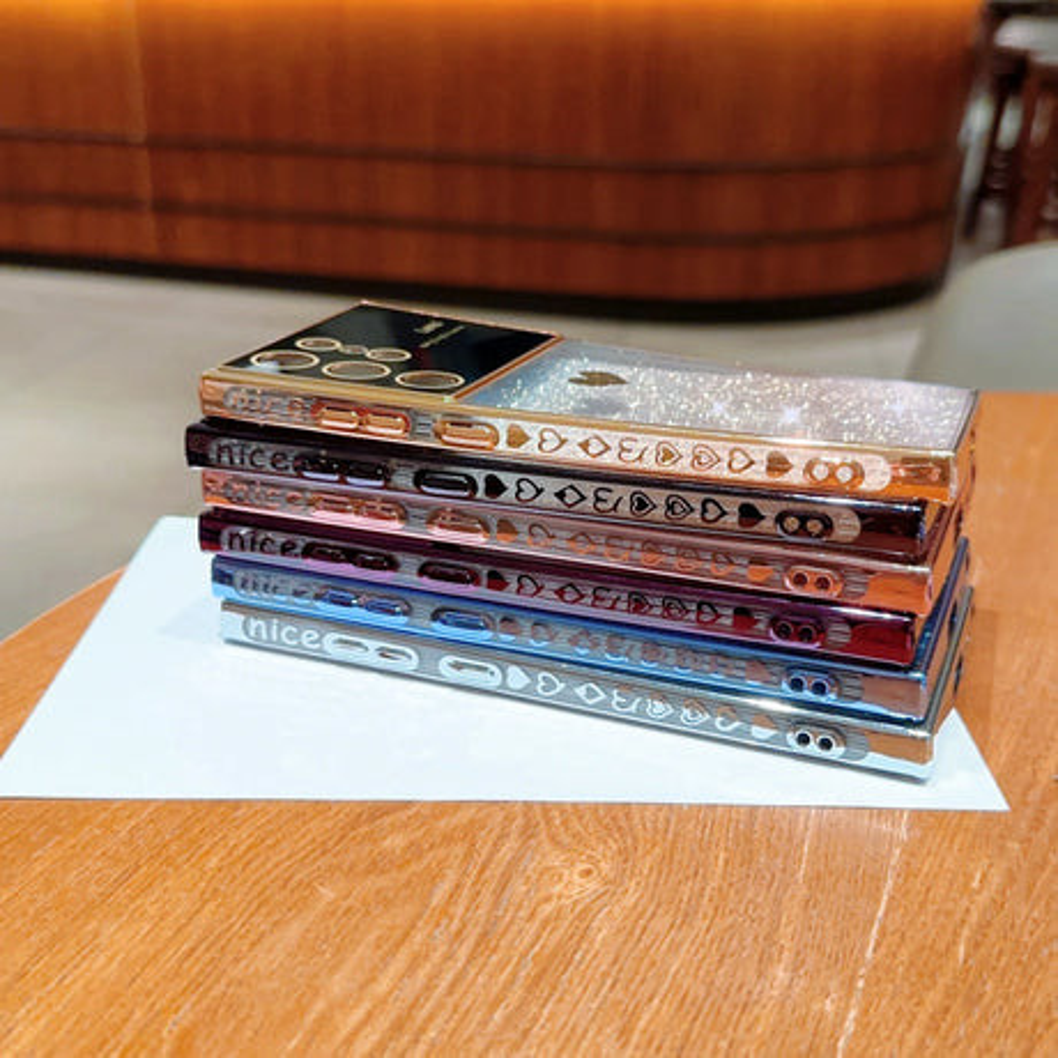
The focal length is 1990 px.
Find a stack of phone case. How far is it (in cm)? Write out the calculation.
Location: (601, 532)
Opposite edges: (187, 449), (967, 594)
Size in pixels = √((967 - 187)² + (594 - 449)²) = 793 px
Actual size ≈ 16.8 cm
Distance = focal length × actual size / size in pixels = 1990 × 16.8 / 793 = 42.2 cm
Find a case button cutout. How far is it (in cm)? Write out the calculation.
Location: (468, 433)
Opposite edges: (438, 428), (497, 438)
Size in pixels = √((497 - 438)² + (438 - 428)²) = 60 px
Actual size ≈ 1.3 cm
Distance = focal length × actual size / size in pixels = 1990 × 1.3 / 60 = 43.1 cm
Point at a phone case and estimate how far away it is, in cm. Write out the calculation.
Location: (601, 405)
Opposite edges: (208, 371), (967, 447)
Size in pixels = √((967 - 208)² + (447 - 371)²) = 763 px
Actual size ≈ 16.2 cm
Distance = focal length × actual size / size in pixels = 1990 × 16.2 / 763 = 42.3 cm
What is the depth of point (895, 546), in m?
0.392
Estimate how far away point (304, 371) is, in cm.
43.3
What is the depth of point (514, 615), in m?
0.428
